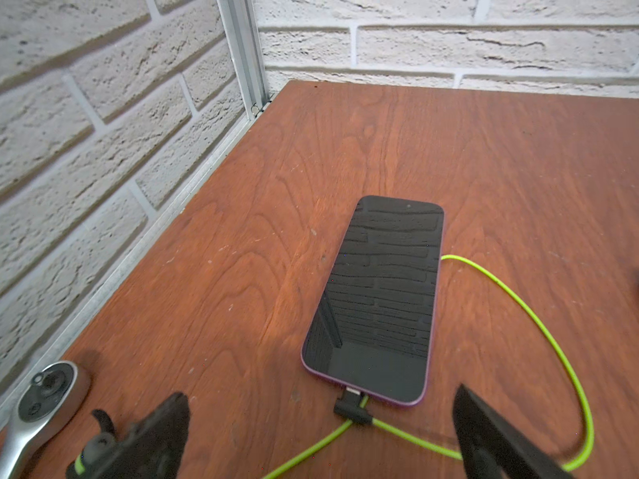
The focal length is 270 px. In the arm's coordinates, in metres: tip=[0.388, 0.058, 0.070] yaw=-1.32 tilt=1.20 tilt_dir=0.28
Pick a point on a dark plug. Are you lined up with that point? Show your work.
Dark plug: pixel (354, 409)
Where the gripper would land if it went straight down: (331, 431)
Gap right in the image ≈ 0.013 m
Gap up in the image ≈ 0.009 m
Image right, in the arm's axes = (cos(yaw), sin(yaw)) = (cos(-1.32), sin(-1.32)) = (0.248, -0.969)
Image up, in the arm's axes = (-sin(yaw), cos(yaw)) = (0.969, 0.248)
Move = gap right * image right + gap up * image up = 0.013 * (0.248, -0.969) + 0.009 * (0.969, 0.248) = (0.012, -0.010) m
Target = tip + move = (0.388, 0.058) + (0.012, -0.010) = (0.400, 0.048) m
Length of the move = sqrt(0.012^2 + (-0.010)^2) = 0.016 m
Lined up (within 0.02 m)? 0.016 < 0.02, so yes
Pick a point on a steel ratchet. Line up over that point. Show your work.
Steel ratchet: pixel (45, 398)
Where the gripper would land if it went straight down: (331, 431)
Gap right in the image ≈ -0.157 m
Gap up in the image ≈ 0.014 m
Image right, in the arm's axes = (cos(yaw), sin(yaw)) = (cos(-1.32), sin(-1.32)) = (0.248, -0.969)
Image up, in the arm's axes = (-sin(yaw), cos(yaw)) = (0.969, 0.248)
Move = gap right * image right + gap up * image up = -0.157 * (0.248, -0.969) + 0.014 * (0.969, 0.248) = (-0.025, 0.156) m
Target = tip + move = (0.388, 0.058) + (-0.025, 0.156) = (0.363, 0.214) m
Length of the move = sqrt((-0.025)^2 + 0.156^2) = 0.158 m
Lined up before moving (within 0.02 m)? 0.158 >= 0.02, so no
